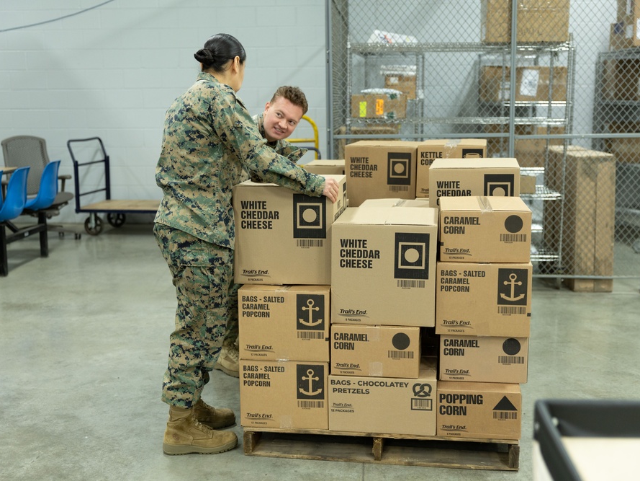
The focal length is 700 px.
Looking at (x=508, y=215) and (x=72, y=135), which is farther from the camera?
(x=72, y=135)

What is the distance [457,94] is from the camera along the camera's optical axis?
23.1 feet

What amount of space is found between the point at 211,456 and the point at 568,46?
166 inches

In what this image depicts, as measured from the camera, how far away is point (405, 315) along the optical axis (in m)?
2.58

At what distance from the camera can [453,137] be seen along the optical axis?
573 centimetres

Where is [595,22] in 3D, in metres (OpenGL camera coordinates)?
(2.68, 2.11, -6.82)

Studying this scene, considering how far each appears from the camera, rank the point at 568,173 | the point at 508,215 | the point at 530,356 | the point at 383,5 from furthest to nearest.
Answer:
the point at 383,5
the point at 568,173
the point at 530,356
the point at 508,215

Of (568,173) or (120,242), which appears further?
(120,242)

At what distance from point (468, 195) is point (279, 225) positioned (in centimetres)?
83

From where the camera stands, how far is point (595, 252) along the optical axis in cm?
519

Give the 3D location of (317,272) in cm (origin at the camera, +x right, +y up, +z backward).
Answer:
(-1, -12, -267)

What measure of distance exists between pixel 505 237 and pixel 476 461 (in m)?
0.87

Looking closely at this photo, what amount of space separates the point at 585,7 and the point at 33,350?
5.73 m

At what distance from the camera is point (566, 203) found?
5.39 meters

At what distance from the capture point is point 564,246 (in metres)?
5.41

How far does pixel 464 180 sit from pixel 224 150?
1.01 metres

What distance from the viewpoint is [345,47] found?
599 centimetres

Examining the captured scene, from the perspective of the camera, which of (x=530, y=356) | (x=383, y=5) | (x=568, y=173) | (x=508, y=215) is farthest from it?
(x=383, y=5)

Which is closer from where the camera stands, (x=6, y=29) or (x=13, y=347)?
(x=13, y=347)

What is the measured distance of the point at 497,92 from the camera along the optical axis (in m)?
5.92

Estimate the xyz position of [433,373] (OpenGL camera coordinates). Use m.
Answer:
(0.44, -0.51, -2.69)

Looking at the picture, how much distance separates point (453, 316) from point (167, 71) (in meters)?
5.81

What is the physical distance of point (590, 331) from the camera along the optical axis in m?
4.29
